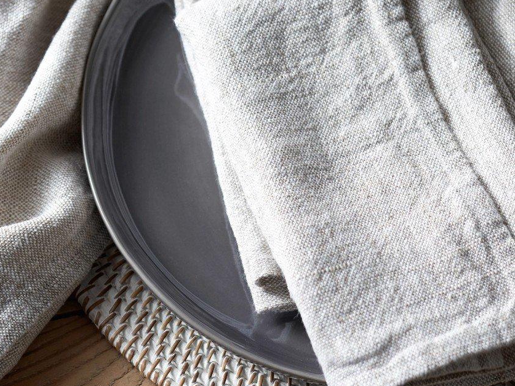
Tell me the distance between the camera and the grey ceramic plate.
The z-distance from the camera to the grey ceramic plate is 612 millimetres.
